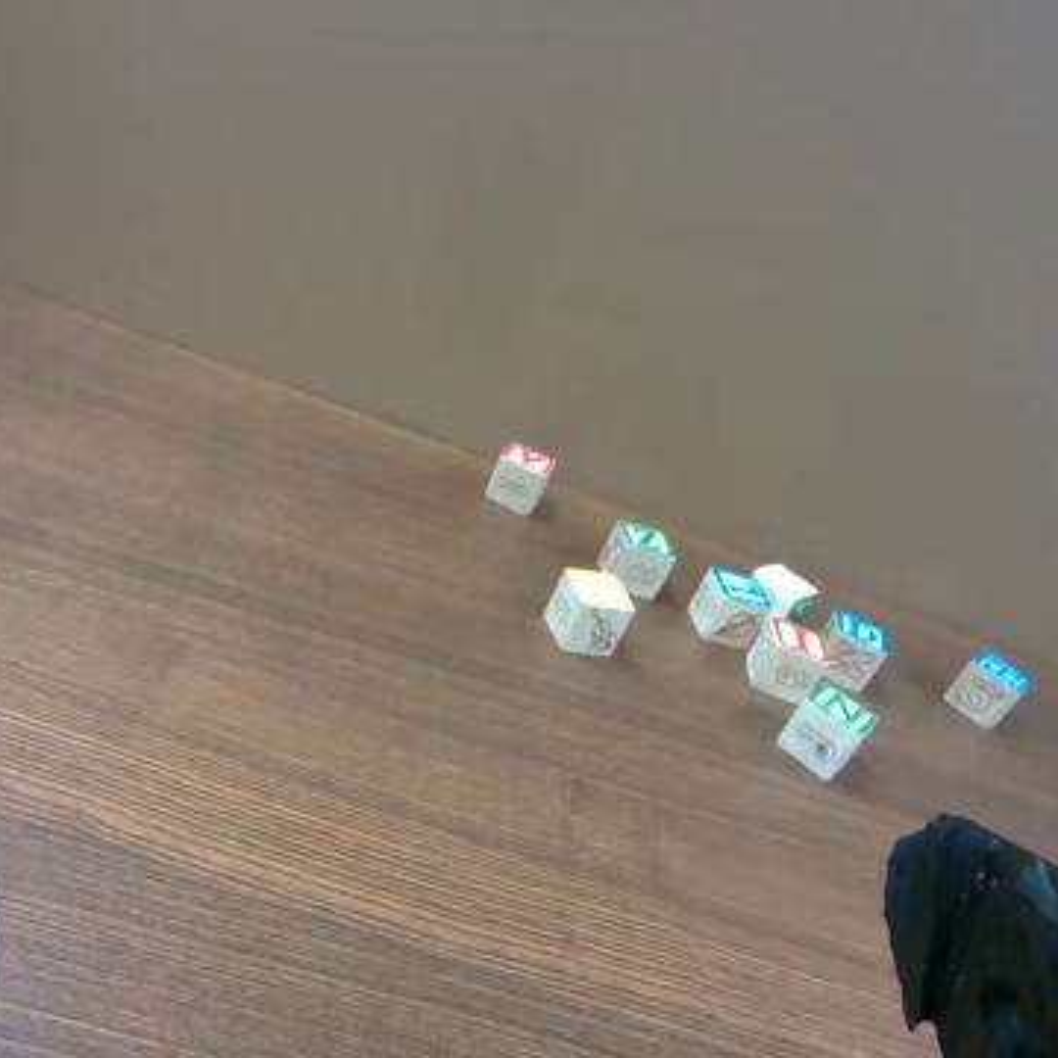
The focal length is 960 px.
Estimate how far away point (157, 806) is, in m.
0.30
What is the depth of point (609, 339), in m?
0.59
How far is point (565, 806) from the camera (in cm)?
37.1
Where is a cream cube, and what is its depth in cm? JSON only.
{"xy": [789, 659], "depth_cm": 48.6}
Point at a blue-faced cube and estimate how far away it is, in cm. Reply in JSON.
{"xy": [991, 686], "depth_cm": 54.3}
